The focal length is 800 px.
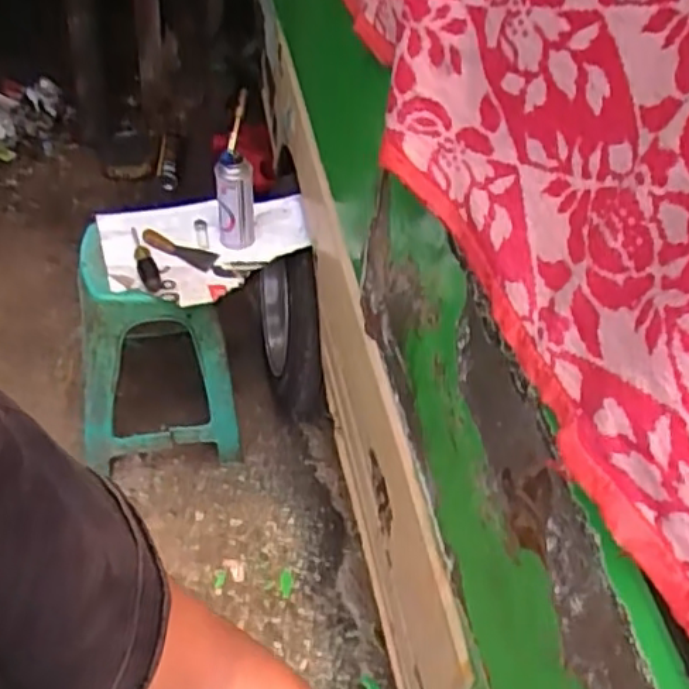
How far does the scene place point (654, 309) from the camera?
0.533 m

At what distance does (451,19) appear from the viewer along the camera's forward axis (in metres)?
0.793

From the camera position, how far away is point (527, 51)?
0.719 meters

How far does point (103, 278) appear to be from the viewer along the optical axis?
1.350 meters

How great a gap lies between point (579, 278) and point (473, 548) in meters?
0.317

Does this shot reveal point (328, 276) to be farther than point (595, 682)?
Yes

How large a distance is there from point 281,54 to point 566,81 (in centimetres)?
102.6

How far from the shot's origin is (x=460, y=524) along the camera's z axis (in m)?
0.822

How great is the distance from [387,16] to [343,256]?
44.6 cm

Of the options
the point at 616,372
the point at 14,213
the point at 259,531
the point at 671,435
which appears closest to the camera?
the point at 671,435

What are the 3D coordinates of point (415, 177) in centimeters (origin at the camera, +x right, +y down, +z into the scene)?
(7.2, -17.0, 80.9)

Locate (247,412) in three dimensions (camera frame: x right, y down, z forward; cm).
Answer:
(-22.0, 15.6, 180.5)

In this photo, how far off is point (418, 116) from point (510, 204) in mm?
143

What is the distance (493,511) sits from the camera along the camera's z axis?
0.748m

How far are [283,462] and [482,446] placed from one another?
0.944 metres

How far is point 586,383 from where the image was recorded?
1.942 feet

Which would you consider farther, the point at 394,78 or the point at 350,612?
the point at 350,612

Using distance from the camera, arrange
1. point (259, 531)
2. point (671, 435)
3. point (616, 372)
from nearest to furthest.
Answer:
point (671, 435) → point (616, 372) → point (259, 531)

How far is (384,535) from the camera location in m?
1.090

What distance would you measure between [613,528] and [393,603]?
0.589 metres

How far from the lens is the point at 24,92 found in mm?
2416

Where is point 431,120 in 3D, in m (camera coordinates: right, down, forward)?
(0.087, -0.224, 0.799)

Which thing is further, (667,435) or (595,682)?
(595,682)
